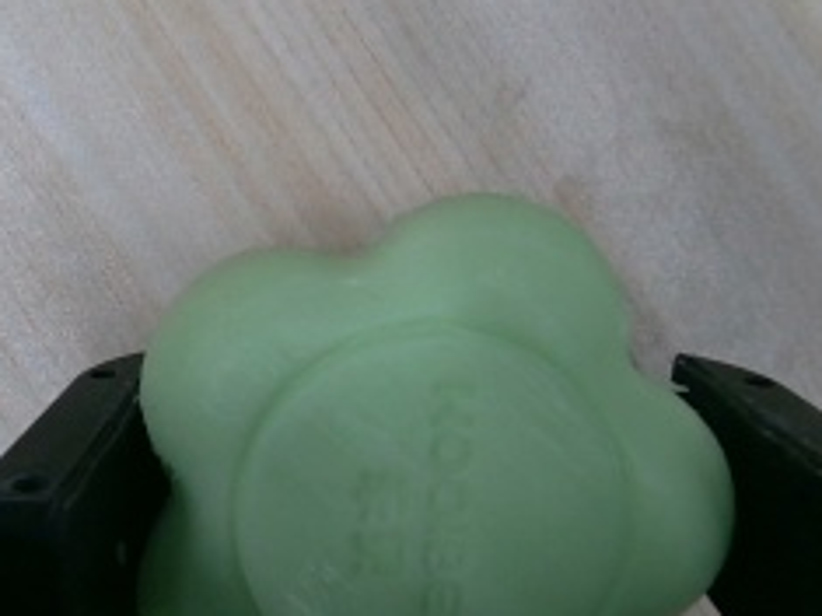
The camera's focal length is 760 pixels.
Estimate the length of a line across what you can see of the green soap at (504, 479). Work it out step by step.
Real size ≈ 5.1 cm
Endpoints: (176, 479), (725, 479)
Size in pixels = 725 - 176 = 549 px
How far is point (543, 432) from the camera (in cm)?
6.3
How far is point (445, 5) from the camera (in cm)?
10.1
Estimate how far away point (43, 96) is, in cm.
10.2
